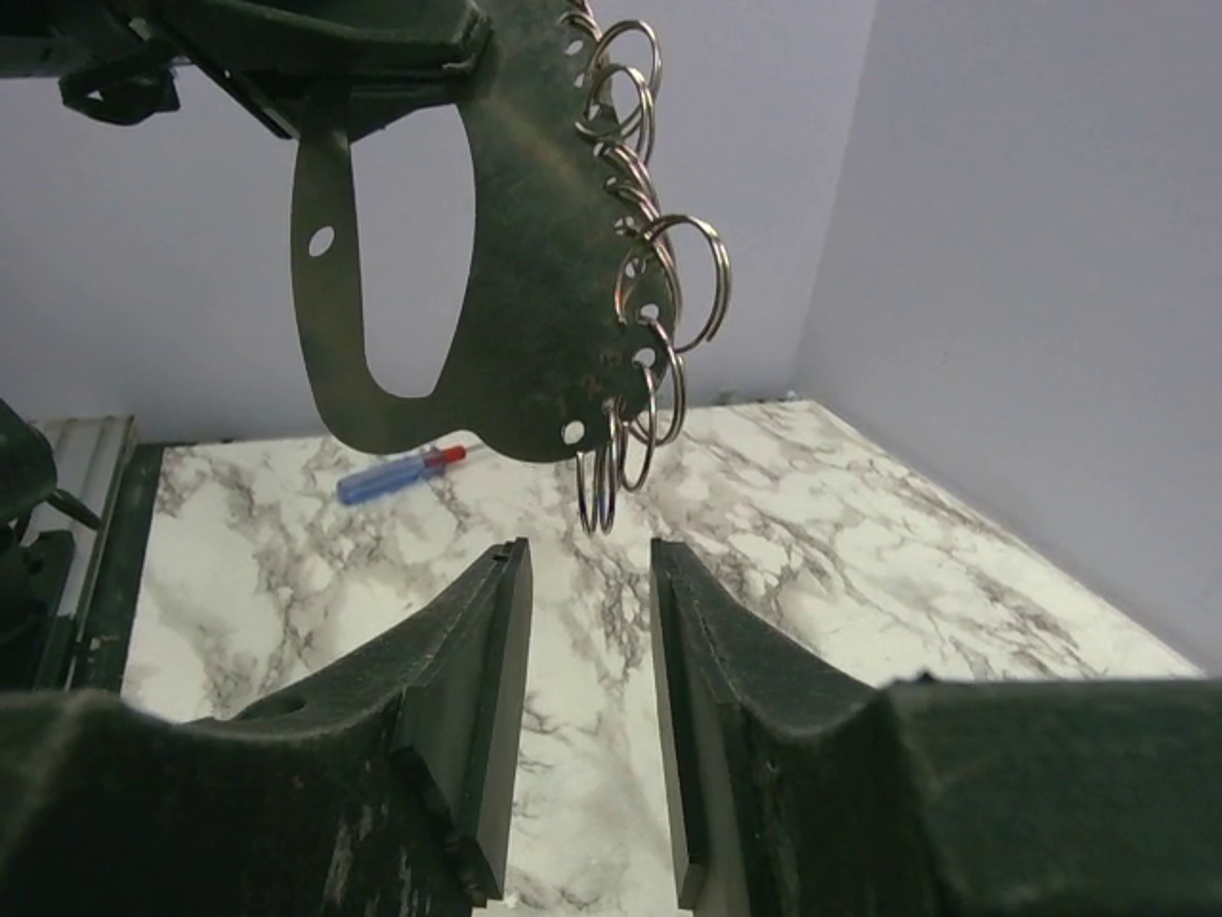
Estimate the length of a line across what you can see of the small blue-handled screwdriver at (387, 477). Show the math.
Physical size ≈ 12.4 cm
Edges: (339, 495), (468, 449)
Size in the image = √((468 − 339)² + (495 − 449)²) = 137 px
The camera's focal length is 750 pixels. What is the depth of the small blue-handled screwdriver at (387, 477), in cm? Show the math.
Depth = focal length × physical size / size in the image = 750 × 12.4 / 137 = 67.9 cm
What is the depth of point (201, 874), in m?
0.044
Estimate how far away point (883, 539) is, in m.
0.662
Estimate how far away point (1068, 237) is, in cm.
62.6
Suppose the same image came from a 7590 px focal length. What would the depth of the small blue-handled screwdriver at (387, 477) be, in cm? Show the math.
Depth = focal length × physical size / size in the image = 7590 × 12.4 / 137 = 687.0 cm
